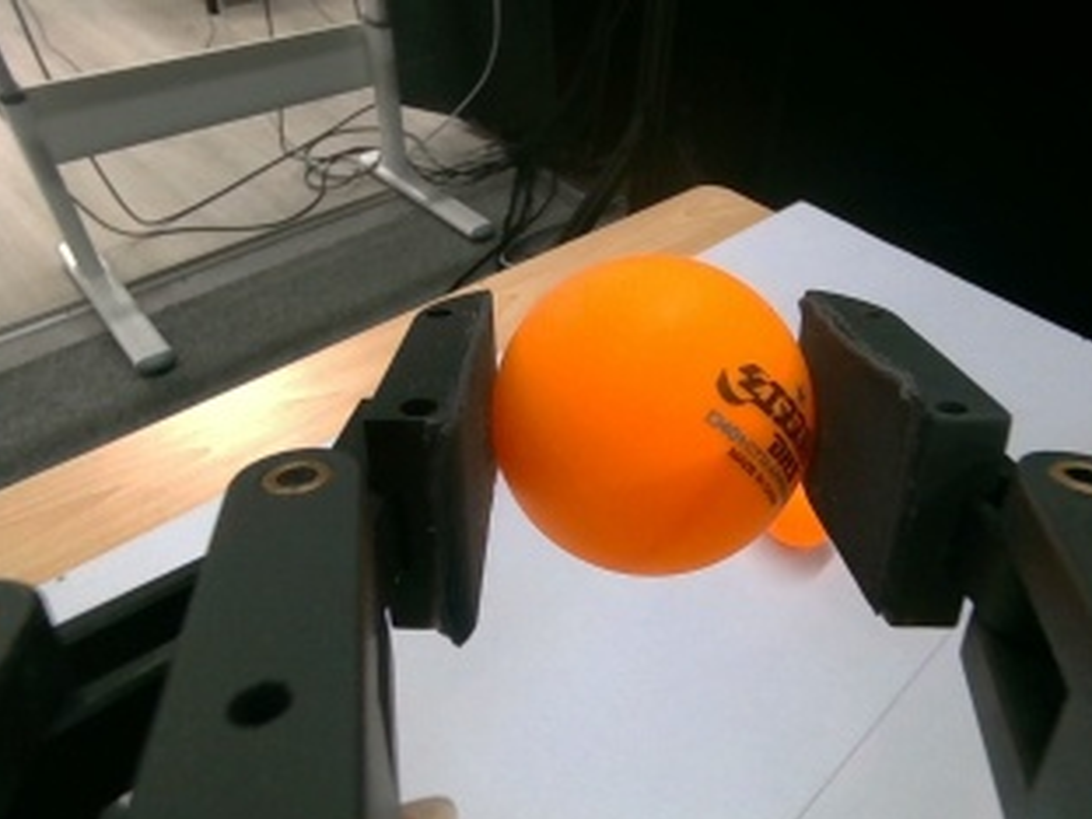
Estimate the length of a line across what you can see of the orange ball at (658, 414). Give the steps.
True span: about 4.3 cm
Edges: (495, 414), (810, 414)
Apparent span = 810 - 495 = 315 px
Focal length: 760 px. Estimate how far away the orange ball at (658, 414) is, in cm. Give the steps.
Distance = focal length * true span / apparent span = 760 * 4.3 / 315 = 10.4 cm
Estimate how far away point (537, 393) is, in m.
0.100
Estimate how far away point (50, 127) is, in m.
1.460
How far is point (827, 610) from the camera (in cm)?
36.9
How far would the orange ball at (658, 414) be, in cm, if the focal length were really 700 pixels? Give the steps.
Distance = focal length * true span / apparent span = 700 * 4.3 / 315 = 9.6 cm
